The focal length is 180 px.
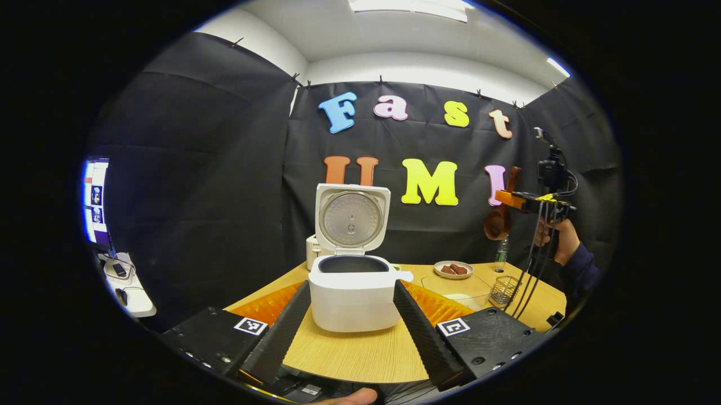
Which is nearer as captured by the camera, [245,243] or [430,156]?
[245,243]

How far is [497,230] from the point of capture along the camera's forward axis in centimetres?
36.6

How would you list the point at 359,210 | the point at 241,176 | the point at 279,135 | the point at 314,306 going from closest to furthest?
the point at 314,306
the point at 359,210
the point at 241,176
the point at 279,135

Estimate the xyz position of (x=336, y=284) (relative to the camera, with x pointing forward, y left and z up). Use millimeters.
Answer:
(306, 44, -169)

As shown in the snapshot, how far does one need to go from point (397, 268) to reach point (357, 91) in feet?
4.334

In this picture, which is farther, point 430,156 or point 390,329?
point 430,156

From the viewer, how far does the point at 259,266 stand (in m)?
0.866

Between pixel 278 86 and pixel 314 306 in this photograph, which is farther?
pixel 278 86

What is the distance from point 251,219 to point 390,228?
0.776 m

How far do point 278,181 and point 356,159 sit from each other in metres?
0.498

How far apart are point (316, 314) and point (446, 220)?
0.918 meters

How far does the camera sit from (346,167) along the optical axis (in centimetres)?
106.7

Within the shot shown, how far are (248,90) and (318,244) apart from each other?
3.312ft

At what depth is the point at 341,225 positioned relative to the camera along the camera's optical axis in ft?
1.830

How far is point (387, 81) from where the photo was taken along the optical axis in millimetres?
1021

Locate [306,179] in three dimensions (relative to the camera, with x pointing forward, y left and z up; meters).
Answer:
(1.043, 0.321, 0.183)

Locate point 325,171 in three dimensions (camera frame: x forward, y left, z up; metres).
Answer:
(1.067, 0.207, 0.240)

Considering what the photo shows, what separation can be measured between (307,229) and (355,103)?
3.322 feet

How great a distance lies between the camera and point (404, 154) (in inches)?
40.88

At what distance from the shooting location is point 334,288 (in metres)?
0.298

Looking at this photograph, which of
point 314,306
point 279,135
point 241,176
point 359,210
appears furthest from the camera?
point 279,135

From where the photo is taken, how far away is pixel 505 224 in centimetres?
32.9

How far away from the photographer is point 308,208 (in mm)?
1040
